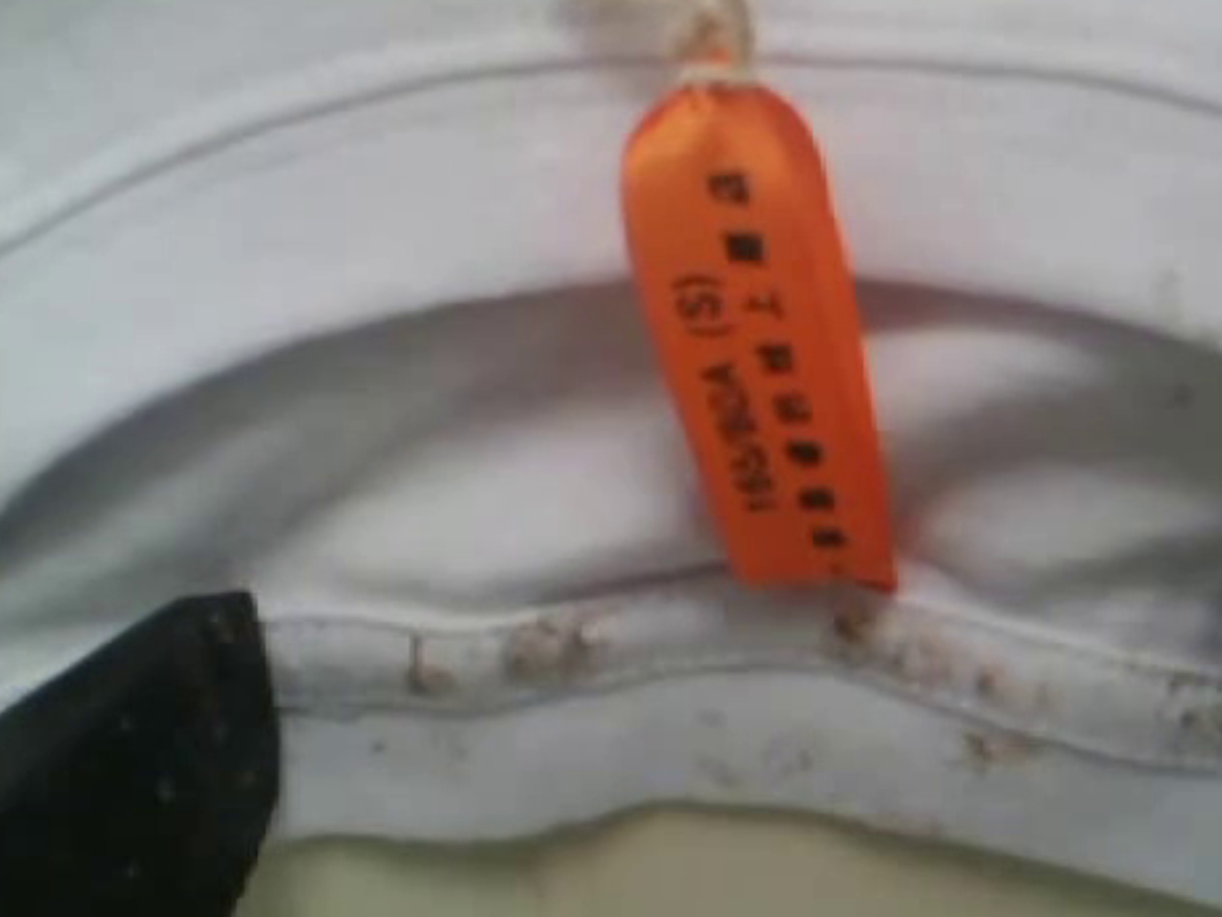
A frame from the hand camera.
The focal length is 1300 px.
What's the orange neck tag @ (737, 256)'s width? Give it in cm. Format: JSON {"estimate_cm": 1.6}
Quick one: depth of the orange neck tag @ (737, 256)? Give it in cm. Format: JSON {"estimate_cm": 9.9}
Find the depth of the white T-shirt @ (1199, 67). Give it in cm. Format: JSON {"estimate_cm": 10.1}
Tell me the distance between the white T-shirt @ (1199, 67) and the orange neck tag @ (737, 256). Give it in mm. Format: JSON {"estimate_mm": 38}
